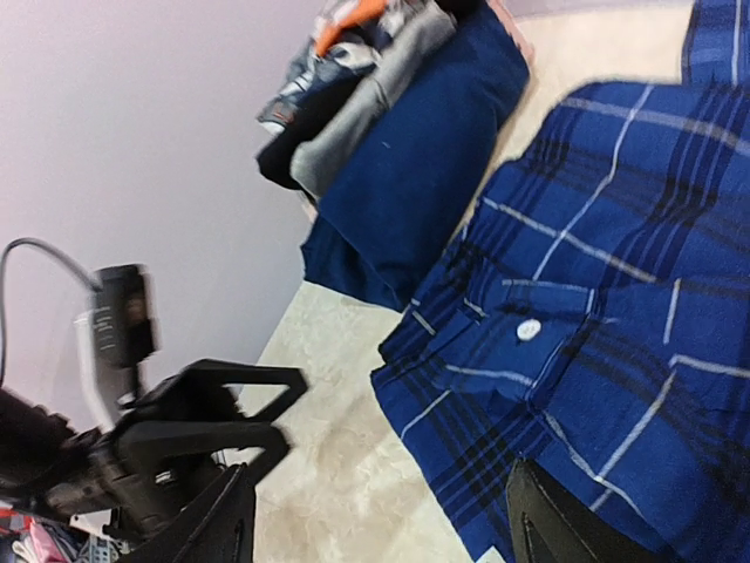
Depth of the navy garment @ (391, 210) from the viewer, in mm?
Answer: 326 mm
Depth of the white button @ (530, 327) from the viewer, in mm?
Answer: 217 mm
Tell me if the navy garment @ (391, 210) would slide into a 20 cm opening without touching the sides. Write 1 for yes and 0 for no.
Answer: 1
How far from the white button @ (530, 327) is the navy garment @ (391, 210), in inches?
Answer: 6.2 in
